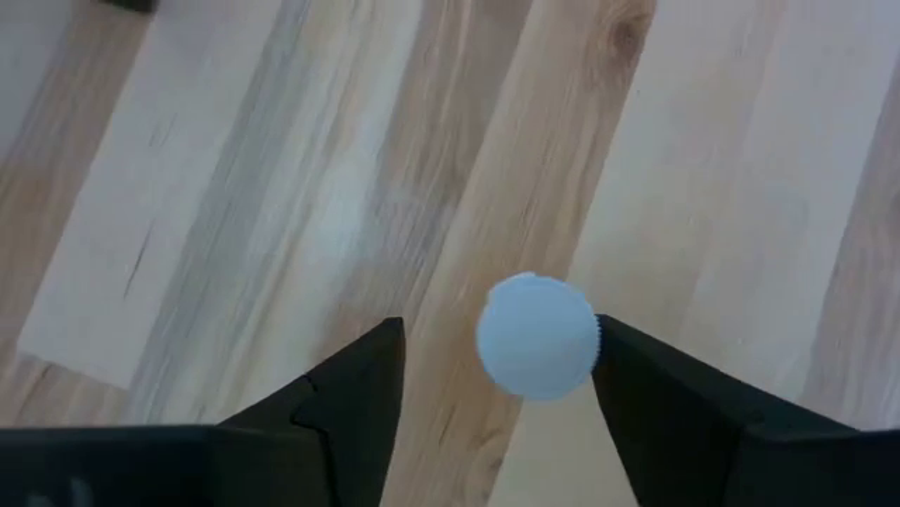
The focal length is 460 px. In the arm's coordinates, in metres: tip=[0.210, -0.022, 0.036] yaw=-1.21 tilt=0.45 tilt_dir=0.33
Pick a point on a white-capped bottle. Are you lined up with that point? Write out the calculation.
White-capped bottle: at (537, 335)
Where the gripper would land: (496, 337)
Error right in the picture ≈ 0.008 m
Error up in the picture ≈ 0.001 m
Picture right, in the arm's axes = (cos(yaw), sin(yaw)) = (cos(-1.21), sin(-1.21)) = (0.353, -0.936)
Picture up, in the arm's axes = (-sin(yaw), cos(yaw)) = (0.936, 0.353)
Move = error right × picture right + error up × picture up = 0.008 × (0.353, -0.936) + 0.001 × (0.936, 0.353) = (0.004, -0.007) m
Goal = tip + move = (0.210, -0.022) + (0.004, -0.007) = (0.214, -0.029) m
Distance to move = √(0.004² + (-0.007)²) = 0.008 m
Lined up (within 0.02 m)? 0.008 < 0.02, so yes
